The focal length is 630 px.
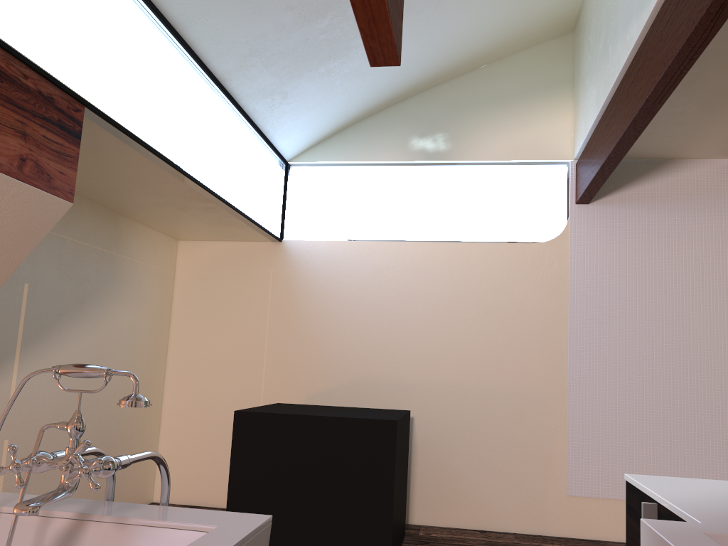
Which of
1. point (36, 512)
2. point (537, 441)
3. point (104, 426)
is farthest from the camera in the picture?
point (537, 441)

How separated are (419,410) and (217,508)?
1.58m

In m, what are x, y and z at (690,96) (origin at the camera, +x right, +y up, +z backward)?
(1.73, 1.07, -3.33)

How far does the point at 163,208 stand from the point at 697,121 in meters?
3.16

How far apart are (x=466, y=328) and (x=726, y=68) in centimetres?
211

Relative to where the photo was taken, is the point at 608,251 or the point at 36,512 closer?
the point at 36,512

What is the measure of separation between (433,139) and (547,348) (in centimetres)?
169

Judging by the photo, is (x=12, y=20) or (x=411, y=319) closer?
(x=12, y=20)

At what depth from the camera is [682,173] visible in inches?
167

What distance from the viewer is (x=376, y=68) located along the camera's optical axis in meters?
4.07

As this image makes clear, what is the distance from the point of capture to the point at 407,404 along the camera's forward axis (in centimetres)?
432

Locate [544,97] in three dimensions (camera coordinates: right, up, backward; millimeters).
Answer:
(1291, 1435, -4494)

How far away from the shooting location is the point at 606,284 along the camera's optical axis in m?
4.20

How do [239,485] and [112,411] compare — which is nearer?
[239,485]

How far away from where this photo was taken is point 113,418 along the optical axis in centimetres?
395

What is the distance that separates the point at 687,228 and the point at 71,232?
3.82 m

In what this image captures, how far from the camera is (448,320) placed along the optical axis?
4342 mm

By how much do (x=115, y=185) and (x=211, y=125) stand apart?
1.98 ft

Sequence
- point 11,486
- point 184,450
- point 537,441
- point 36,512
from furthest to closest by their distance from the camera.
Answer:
1. point 184,450
2. point 537,441
3. point 11,486
4. point 36,512

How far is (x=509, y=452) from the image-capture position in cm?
418

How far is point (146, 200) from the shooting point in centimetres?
356

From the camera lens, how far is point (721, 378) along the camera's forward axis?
13.2 feet

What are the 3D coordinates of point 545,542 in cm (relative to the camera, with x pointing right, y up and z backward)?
(114, -153, -394)
